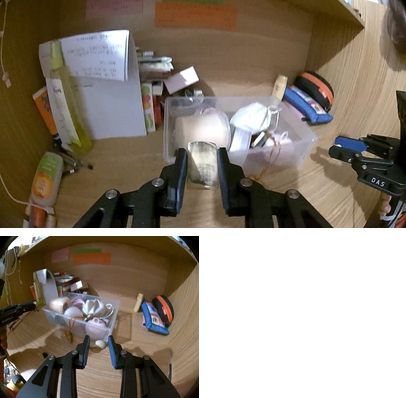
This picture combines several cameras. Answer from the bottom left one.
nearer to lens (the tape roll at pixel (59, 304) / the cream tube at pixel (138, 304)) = The tape roll
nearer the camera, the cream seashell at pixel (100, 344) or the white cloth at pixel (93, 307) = The cream seashell
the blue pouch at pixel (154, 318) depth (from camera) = 9 in
